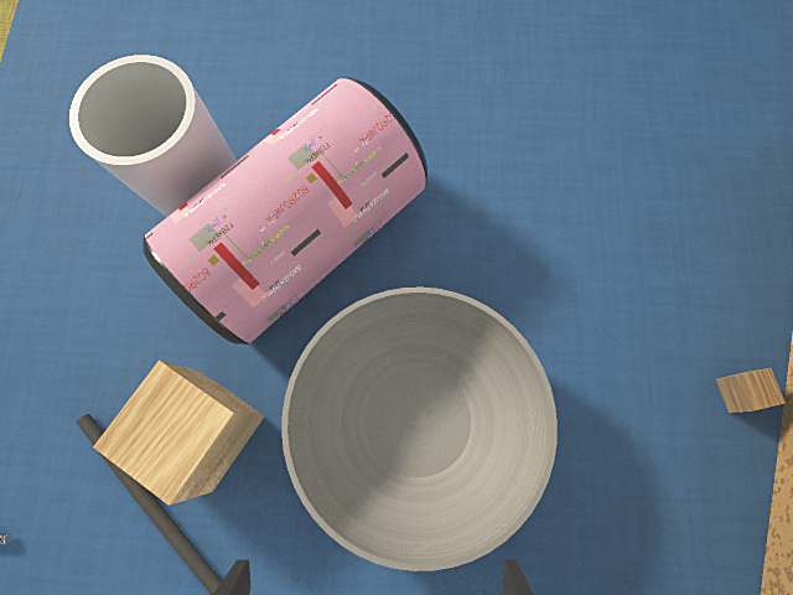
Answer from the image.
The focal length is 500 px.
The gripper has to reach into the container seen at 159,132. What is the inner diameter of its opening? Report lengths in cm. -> 4.6
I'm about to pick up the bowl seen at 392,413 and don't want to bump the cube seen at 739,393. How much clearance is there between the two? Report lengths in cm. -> 9.3
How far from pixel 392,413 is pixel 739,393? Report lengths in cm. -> 16.1
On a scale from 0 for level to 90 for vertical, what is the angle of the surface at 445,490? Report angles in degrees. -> 33
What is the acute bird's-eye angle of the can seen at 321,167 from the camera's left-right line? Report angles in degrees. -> 43
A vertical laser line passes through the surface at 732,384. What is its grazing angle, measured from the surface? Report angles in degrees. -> 1
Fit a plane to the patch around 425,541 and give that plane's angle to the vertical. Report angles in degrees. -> 33
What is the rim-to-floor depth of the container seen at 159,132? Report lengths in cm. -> 6.6
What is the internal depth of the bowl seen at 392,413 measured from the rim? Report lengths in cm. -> 3.6
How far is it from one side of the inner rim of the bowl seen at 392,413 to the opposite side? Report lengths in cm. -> 10.8
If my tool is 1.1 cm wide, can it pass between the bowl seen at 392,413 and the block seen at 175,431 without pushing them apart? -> yes
